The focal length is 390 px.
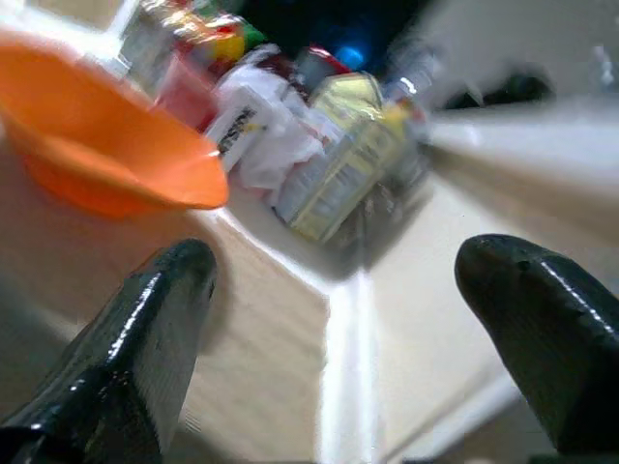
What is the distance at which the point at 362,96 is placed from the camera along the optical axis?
55.6 centimetres

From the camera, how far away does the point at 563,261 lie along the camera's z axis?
75 mm

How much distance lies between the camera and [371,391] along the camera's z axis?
10.23 inches

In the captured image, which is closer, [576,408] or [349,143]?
[576,408]

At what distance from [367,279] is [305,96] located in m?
0.291

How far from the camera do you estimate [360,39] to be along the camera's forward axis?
813 millimetres

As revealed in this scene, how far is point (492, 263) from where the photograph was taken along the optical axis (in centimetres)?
8.7

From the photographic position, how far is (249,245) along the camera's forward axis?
40.6cm

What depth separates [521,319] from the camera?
78mm

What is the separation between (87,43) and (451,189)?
56.9 cm

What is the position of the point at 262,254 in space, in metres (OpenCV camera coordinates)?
(-0.048, 0.028, 0.407)

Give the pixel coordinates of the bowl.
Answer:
(96, 145)

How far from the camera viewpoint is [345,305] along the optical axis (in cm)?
41.2

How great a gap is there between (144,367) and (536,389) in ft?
0.238

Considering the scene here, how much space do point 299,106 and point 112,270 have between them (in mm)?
359

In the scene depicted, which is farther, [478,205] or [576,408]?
[478,205]

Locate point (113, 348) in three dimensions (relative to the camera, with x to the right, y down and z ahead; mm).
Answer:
(-29, 18, 59)

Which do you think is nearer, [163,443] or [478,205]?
[163,443]
